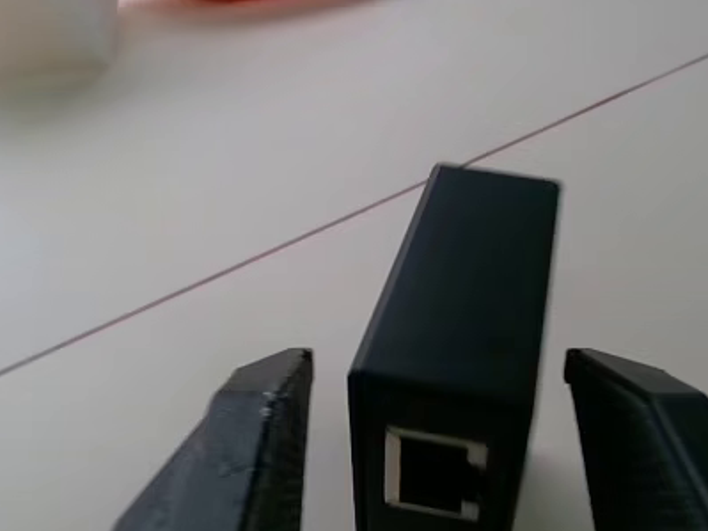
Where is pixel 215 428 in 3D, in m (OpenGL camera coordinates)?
(-0.016, -0.019, -0.079)

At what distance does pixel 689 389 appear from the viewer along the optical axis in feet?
0.264

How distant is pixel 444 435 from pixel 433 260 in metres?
0.026

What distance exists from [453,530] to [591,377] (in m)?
0.030

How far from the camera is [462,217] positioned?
0.340 feet

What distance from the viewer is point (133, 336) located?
6.96 inches

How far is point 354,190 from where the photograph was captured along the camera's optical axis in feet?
0.731

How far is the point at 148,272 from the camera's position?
0.647ft

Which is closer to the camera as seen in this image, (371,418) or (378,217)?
(371,418)

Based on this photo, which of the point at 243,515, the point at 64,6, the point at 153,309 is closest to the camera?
the point at 243,515

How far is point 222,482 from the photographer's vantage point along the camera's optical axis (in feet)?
0.228

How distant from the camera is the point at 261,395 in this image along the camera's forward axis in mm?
88

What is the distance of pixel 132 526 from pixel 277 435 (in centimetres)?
2.2

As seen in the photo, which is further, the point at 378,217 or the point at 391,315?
the point at 378,217

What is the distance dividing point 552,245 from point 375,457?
1.50 inches

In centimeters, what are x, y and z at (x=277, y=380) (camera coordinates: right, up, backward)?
(-1.0, -1.5, -9.3)

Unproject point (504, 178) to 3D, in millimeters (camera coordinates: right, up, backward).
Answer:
(24, 14, -113)

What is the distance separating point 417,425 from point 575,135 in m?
0.187

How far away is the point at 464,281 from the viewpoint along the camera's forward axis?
90mm

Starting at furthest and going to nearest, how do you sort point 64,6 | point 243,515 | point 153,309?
point 64,6 > point 153,309 > point 243,515

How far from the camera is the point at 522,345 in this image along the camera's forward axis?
0.259 feet

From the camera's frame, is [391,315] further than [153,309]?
No
